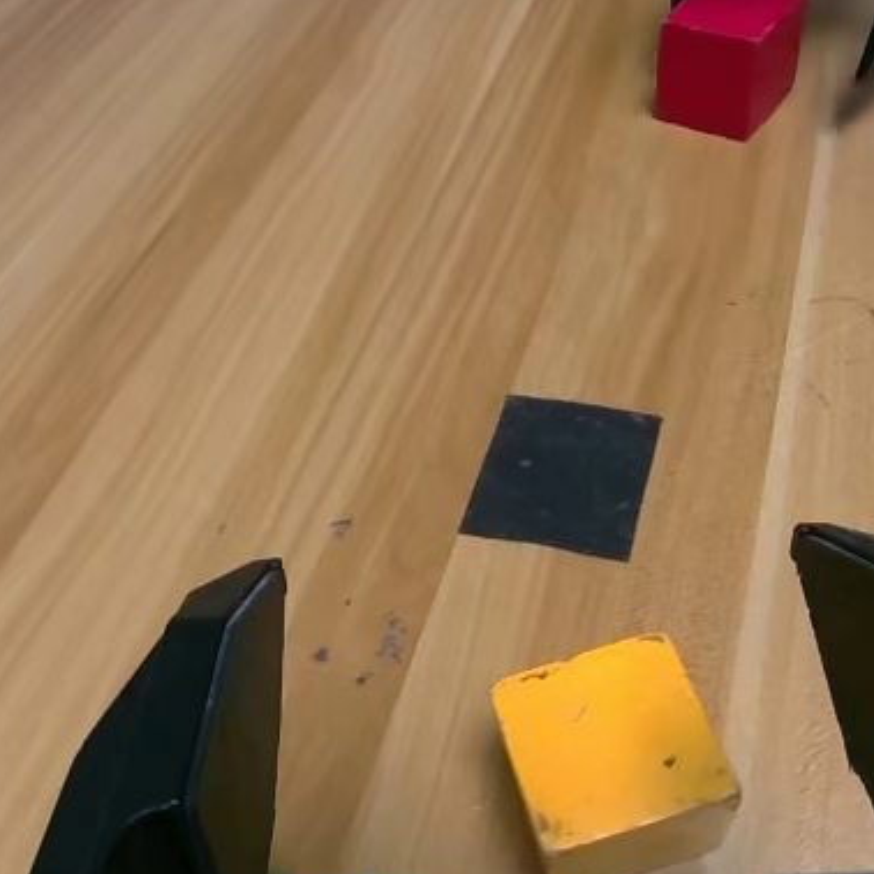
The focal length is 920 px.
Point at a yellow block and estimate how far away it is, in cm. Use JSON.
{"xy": [627, 784], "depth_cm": 18.7}
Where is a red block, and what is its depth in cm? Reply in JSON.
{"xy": [731, 40], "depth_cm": 31.4}
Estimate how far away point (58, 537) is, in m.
0.289
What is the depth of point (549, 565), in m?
0.262
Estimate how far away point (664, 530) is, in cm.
26.1
